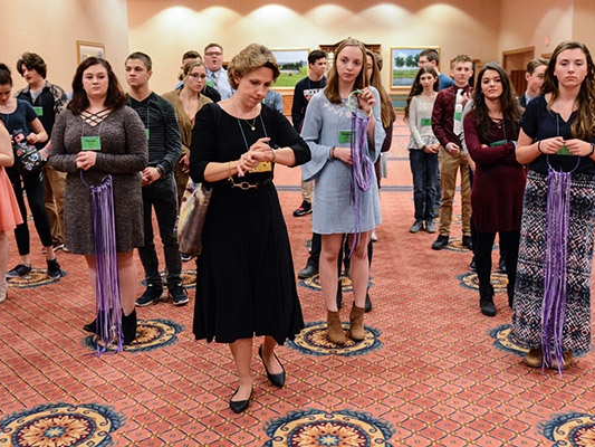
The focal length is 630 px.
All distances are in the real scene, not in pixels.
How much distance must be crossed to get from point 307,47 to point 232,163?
21.2 meters

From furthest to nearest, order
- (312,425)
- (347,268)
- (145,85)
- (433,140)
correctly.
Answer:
(433,140), (347,268), (145,85), (312,425)

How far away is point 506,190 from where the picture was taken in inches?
158

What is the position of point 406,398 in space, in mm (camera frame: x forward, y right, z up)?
(3042, 532, -849)

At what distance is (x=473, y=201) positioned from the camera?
13.6 feet

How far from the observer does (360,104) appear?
3.51 m

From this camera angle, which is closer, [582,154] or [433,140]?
[582,154]

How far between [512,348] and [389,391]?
0.96 metres

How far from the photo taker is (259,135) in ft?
9.38

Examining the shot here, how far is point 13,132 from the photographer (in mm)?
5074

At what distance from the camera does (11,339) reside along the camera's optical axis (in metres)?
3.89

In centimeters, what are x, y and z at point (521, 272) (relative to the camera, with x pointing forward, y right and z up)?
(334, 120, -26)

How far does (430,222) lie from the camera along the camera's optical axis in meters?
6.69

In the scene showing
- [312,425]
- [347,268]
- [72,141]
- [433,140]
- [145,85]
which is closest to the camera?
[312,425]

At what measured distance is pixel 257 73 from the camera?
8.89ft

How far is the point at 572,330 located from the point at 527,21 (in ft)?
62.3

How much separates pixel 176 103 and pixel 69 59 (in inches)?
346

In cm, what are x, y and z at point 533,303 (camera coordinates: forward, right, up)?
(328, 124, -42)

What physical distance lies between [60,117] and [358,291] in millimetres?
1973

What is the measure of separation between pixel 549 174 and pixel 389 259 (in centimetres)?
253

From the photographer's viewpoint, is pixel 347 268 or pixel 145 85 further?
pixel 347 268

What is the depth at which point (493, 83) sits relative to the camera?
3948mm

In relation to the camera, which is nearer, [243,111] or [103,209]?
[243,111]
